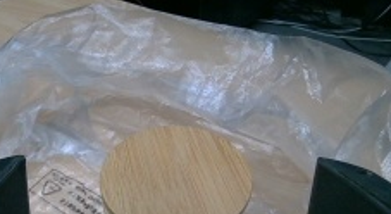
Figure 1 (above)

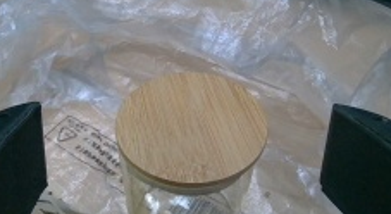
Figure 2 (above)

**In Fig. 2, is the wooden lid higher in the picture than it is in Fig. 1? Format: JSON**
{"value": "yes"}

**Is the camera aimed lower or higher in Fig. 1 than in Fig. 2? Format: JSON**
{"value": "higher"}

